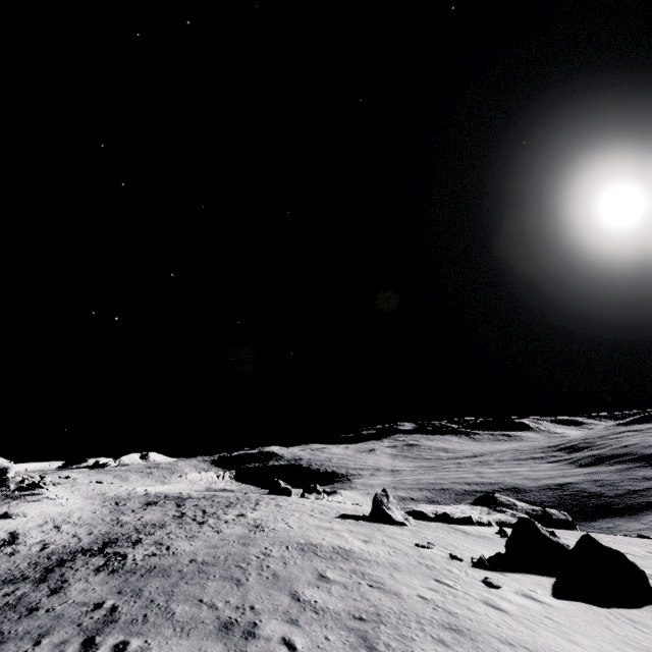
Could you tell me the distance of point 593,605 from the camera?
1377 cm

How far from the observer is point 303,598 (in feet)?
36.9

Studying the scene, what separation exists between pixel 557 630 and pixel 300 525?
15.1 m

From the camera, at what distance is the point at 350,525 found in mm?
23828

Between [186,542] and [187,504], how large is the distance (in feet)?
54.1

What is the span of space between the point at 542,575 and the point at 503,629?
1057 centimetres

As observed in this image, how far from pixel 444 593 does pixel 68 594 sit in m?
14.7

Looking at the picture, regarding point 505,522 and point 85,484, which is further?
point 85,484

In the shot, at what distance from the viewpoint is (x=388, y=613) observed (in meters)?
10.4

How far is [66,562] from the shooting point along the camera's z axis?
17.5 meters

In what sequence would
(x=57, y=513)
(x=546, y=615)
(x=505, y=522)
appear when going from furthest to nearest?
(x=505, y=522) → (x=57, y=513) → (x=546, y=615)

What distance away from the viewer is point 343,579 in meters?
13.1

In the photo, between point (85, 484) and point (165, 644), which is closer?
point (165, 644)

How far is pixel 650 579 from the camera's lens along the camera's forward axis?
19781mm

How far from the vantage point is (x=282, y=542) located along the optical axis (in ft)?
58.7

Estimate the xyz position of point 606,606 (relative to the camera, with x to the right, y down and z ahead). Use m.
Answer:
(11.97, 11.97, 13.90)

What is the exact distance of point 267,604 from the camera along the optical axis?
1085cm

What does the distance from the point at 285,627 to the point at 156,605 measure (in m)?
5.01

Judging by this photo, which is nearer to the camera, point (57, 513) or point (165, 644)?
point (165, 644)

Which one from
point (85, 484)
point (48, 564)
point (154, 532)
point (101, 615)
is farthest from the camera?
point (85, 484)

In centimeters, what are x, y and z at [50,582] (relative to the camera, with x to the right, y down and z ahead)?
(-1238, 1151, 1464)

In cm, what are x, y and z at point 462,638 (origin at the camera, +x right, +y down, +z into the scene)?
(383, 880, 919)

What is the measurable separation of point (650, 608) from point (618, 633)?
5.72 meters
